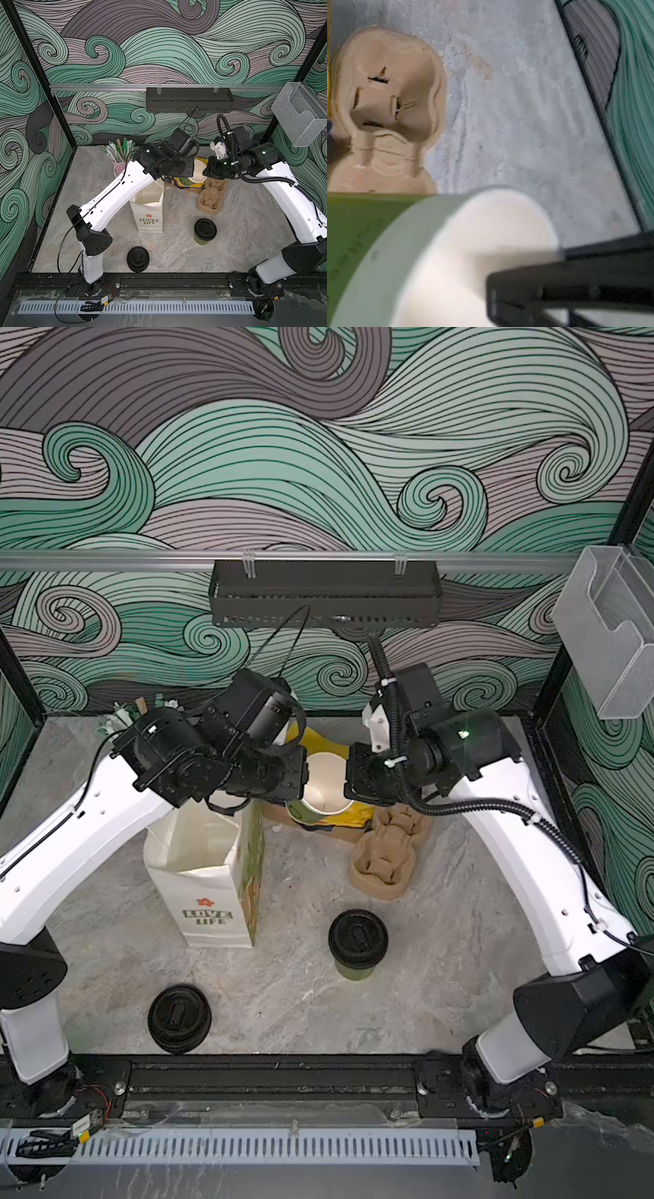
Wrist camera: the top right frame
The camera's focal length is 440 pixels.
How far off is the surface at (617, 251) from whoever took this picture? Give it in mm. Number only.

143

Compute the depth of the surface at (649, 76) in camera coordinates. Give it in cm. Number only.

67

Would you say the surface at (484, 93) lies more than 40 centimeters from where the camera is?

Yep.

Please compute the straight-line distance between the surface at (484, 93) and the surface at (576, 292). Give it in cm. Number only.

42

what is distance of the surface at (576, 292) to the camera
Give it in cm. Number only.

14

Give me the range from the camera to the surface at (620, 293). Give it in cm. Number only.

14

